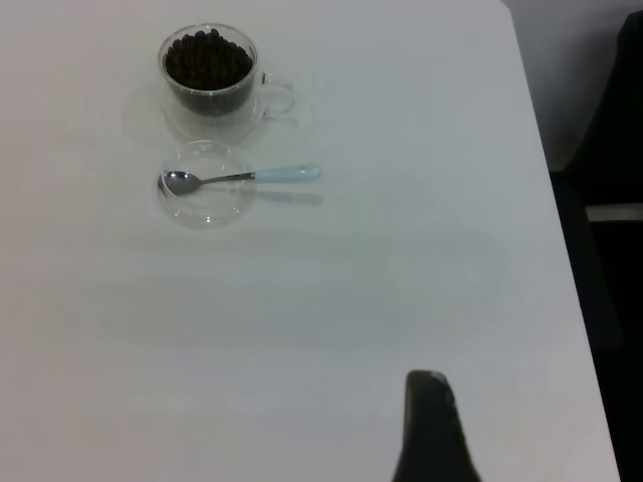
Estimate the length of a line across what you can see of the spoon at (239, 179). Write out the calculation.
True size ≈ 14.5 cm
Opposite edges: (158, 184), (317, 176)
Size in pixels = √((317 - 158)² + (184 - 176)²) = 159 px
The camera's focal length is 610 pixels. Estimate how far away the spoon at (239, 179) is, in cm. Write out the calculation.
Depth = focal length × true size / size in pixels = 610 × 14.5 / 159 = 55.6 cm
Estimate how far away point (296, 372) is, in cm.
47.6
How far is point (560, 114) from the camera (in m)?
0.978
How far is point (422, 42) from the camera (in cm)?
67.0
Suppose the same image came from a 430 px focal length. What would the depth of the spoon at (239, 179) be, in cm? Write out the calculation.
Depth = focal length × true size / size in pixels = 430 × 14.5 / 159 = 39.2 cm
